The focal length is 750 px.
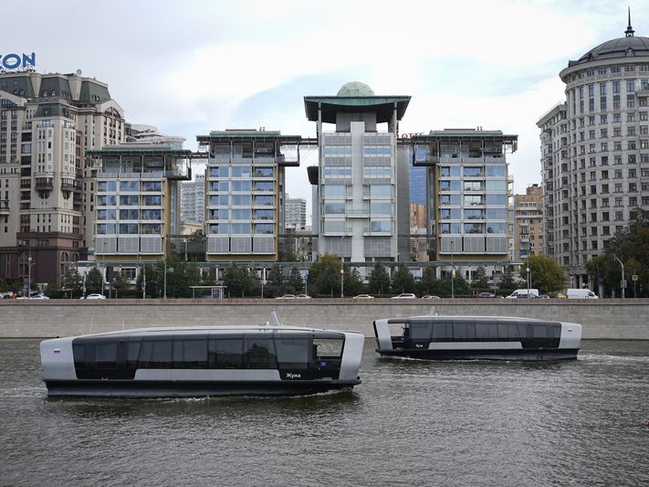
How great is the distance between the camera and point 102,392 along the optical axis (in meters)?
39.6

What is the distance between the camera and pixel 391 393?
41467 mm

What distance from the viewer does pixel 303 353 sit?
39.5m

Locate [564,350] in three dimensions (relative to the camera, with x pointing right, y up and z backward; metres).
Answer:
(18.32, -8.16, -57.29)

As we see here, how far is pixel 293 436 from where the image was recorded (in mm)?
31389

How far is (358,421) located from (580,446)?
31.6ft

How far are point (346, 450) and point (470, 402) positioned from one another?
38.6 feet

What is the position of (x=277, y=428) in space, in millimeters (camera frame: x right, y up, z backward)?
(-2085, -8137, -32752)

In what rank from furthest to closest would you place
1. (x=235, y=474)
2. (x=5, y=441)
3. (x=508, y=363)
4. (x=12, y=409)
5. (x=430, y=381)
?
1. (x=508, y=363)
2. (x=430, y=381)
3. (x=12, y=409)
4. (x=5, y=441)
5. (x=235, y=474)

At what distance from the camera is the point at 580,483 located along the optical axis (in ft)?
81.9

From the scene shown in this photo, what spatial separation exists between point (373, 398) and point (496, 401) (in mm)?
6360

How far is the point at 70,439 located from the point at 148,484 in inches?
315

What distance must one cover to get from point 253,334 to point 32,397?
12.6 m

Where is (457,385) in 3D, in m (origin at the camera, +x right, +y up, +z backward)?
(7.88, -8.38, -44.31)

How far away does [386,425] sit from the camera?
109 feet

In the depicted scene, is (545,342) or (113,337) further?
(545,342)

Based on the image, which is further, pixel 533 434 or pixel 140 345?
pixel 140 345

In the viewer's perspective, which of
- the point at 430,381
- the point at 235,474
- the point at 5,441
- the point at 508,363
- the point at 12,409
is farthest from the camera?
the point at 508,363

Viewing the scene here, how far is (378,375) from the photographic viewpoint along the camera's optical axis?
48.7m

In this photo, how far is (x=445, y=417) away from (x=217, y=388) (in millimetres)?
12333

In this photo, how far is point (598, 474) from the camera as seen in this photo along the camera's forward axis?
1025 inches

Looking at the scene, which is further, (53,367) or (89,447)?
(53,367)

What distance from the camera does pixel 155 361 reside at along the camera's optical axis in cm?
3949
